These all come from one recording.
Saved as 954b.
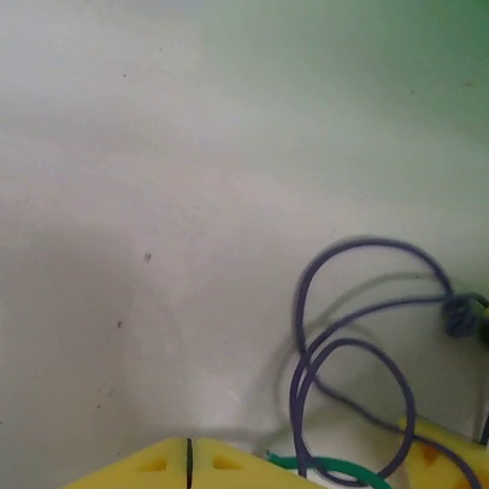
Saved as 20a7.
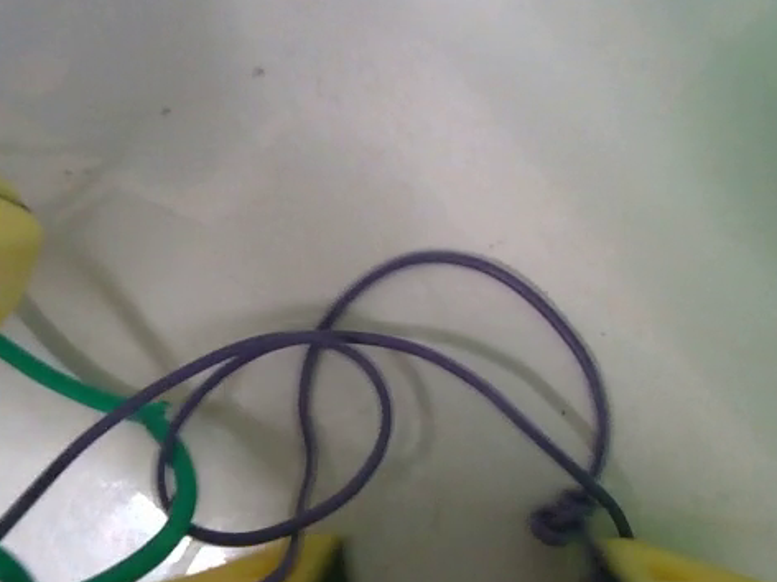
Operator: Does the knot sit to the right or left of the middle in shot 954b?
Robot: right
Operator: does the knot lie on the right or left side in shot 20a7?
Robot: right
